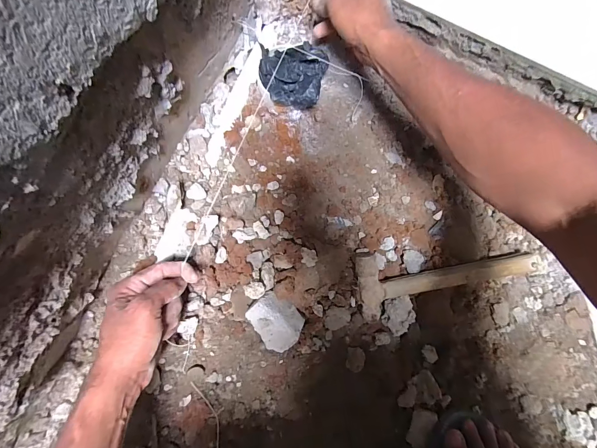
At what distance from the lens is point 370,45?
332 millimetres

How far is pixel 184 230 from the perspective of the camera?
41.2 centimetres

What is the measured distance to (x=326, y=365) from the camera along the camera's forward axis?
46.2 cm

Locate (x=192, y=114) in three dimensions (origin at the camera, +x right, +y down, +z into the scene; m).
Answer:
(-0.145, -0.152, 0.424)

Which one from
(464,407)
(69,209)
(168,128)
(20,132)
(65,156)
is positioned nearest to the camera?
(20,132)

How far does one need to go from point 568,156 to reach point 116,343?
1.372 feet

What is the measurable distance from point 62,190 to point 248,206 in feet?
0.698

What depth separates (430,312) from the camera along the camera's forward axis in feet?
1.561

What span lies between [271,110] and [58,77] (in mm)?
308

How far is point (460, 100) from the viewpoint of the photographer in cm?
28.0

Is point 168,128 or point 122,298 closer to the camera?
point 122,298

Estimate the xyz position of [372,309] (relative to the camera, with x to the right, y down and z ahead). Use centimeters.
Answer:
(10.1, 11.4, 42.5)

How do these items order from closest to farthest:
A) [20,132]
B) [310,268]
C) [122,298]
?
1. [20,132]
2. [122,298]
3. [310,268]

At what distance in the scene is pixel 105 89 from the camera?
0.243 meters

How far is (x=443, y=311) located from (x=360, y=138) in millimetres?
291

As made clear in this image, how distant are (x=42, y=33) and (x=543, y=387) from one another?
0.699m

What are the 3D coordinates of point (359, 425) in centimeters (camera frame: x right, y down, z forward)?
(8.9, 28.8, 46.3)

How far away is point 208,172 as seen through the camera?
1.404 ft

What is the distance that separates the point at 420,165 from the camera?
473mm

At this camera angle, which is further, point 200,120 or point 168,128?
point 200,120

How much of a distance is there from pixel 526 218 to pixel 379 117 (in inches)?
10.74

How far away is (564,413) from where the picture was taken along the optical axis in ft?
1.570

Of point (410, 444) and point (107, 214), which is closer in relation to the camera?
point (107, 214)
